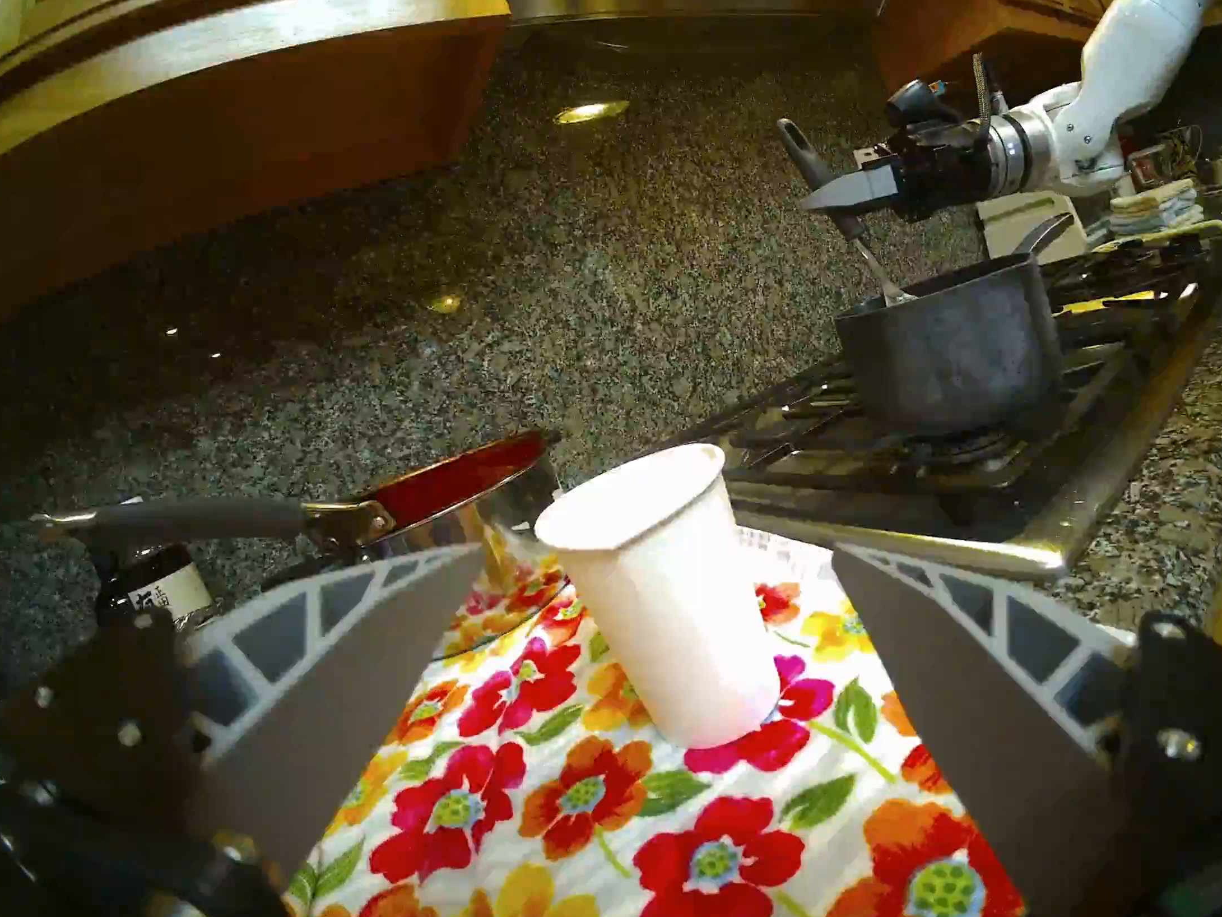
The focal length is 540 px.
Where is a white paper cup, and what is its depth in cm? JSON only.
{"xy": [660, 592], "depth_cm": 18.9}
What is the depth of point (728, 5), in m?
0.799
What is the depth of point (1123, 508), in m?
0.247
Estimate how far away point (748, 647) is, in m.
0.212
